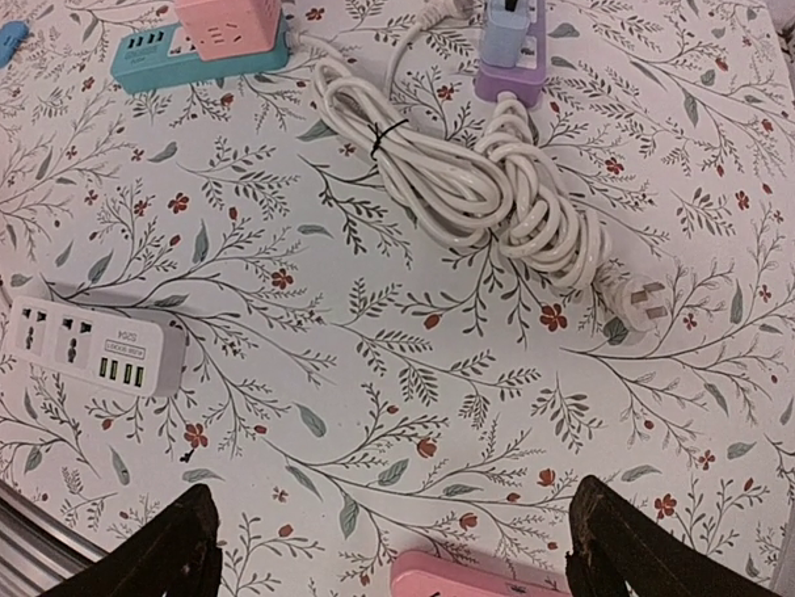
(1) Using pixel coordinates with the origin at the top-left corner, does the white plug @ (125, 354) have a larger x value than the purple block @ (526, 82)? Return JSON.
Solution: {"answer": "no"}
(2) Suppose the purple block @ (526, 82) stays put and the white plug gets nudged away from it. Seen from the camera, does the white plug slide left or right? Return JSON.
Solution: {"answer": "left"}
